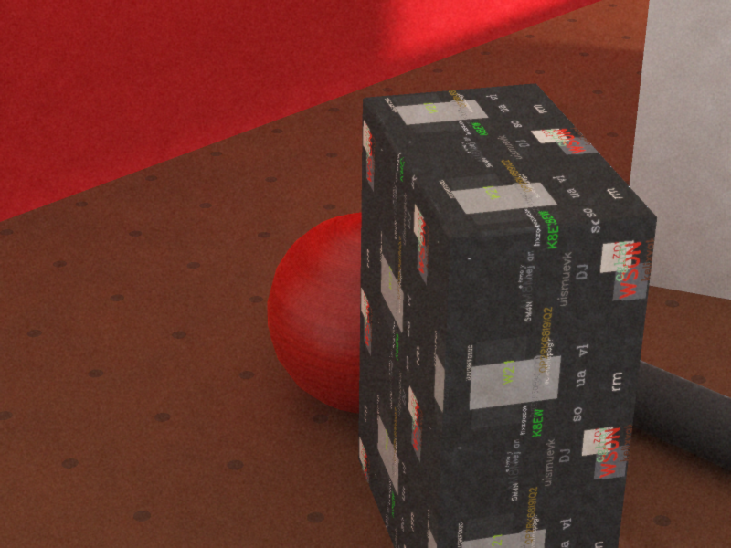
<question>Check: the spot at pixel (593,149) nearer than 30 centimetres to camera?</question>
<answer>Nope</answer>
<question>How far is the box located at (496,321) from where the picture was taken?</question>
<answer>About 43.0 centimetres</answer>
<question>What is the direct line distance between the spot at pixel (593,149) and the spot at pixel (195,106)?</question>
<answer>About 45.8 centimetres</answer>
